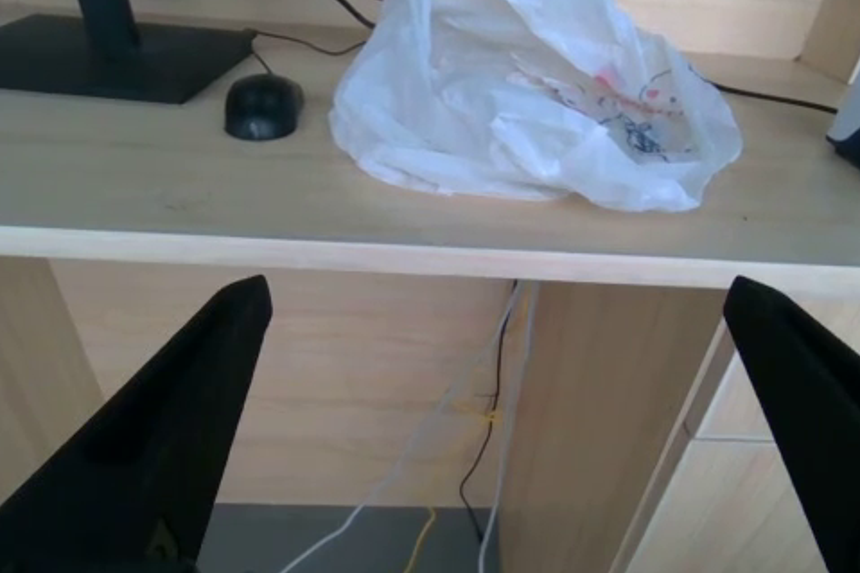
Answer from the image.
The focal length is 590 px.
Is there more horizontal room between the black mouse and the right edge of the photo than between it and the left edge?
yes
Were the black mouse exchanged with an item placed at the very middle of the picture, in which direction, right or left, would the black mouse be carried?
right
